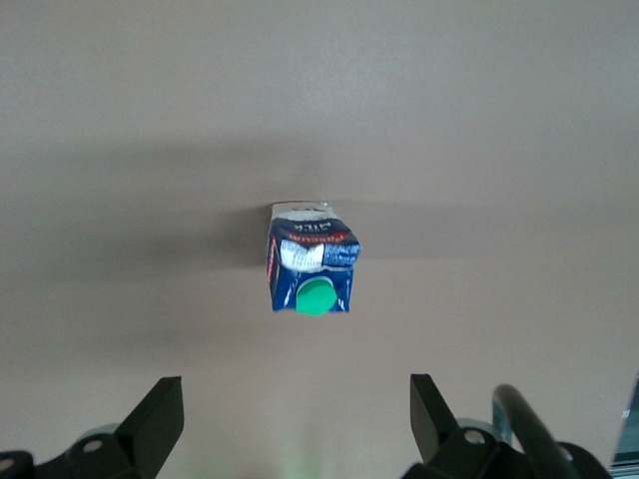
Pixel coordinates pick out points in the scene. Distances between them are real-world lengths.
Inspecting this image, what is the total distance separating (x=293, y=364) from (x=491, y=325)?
0.305 meters

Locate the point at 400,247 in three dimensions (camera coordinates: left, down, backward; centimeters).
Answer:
(-10.7, 0.9, -52.6)

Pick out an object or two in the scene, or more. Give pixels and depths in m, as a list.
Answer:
- light milk carton (312, 263): 0.307 m

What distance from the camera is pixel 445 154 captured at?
490 millimetres

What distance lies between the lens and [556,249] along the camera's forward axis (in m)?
0.551

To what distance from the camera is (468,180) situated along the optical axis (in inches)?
19.86

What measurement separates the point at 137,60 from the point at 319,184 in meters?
0.247

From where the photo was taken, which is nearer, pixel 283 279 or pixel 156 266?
pixel 283 279

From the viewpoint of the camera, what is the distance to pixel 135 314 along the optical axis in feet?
1.702

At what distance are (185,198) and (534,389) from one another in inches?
24.39

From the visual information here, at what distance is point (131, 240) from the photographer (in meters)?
0.486

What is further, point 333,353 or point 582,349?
point 582,349

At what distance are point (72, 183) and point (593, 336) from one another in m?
0.778

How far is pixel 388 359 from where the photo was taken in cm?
58.3

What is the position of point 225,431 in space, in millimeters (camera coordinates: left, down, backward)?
(151, 296, -596)

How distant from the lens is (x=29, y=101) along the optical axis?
1.394 feet

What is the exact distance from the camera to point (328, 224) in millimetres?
376

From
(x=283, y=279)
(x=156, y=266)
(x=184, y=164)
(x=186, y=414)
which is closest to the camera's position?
(x=283, y=279)
